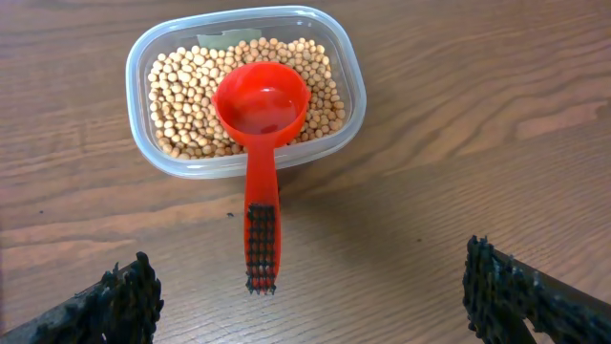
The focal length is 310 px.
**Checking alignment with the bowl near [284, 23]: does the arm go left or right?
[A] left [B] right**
A

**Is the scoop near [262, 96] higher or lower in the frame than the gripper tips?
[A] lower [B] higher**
B

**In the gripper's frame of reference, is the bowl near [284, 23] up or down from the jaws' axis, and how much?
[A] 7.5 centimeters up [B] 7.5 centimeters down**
A

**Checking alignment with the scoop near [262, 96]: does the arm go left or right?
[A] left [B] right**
A

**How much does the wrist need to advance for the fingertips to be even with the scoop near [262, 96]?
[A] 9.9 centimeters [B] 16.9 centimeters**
B

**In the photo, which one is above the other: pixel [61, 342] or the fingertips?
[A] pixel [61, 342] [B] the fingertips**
B

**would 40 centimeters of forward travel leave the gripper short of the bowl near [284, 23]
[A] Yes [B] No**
B

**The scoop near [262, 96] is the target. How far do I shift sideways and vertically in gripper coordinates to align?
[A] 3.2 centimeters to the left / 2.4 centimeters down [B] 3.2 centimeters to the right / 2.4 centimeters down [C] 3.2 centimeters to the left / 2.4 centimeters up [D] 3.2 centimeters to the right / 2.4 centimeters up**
C

